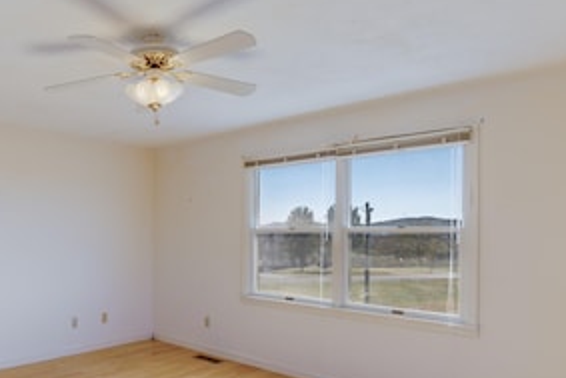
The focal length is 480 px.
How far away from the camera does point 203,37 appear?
2.63 m

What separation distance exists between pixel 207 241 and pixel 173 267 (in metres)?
0.63

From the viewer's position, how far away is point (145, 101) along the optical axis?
2.51 m

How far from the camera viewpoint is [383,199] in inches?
171

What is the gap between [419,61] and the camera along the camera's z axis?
340 centimetres

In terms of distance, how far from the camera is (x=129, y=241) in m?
5.42

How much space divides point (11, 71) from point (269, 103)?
2.02 m

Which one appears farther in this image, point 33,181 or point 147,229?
point 147,229

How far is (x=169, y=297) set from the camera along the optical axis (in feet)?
18.1

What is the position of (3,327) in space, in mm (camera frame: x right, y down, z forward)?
(-2692, 1331, 3991)

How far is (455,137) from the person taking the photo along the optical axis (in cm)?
400

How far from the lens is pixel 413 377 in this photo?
399cm

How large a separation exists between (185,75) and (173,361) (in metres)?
3.26

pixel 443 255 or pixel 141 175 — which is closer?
pixel 443 255

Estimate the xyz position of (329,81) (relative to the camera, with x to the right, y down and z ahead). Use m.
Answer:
(0.24, -0.73, 3.65)

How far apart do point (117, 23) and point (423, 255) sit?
9.51 ft

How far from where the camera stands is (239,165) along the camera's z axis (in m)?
5.09

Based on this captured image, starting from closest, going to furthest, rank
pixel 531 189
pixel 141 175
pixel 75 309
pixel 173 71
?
pixel 173 71, pixel 531 189, pixel 75 309, pixel 141 175

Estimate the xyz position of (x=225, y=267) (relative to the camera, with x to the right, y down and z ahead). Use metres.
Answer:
(-0.66, 0.85, 5.10)

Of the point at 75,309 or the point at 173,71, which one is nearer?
the point at 173,71

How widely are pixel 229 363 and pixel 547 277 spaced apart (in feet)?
8.94

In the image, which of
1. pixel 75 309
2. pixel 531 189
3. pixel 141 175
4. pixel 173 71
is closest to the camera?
pixel 173 71

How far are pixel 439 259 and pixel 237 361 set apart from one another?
2.16m
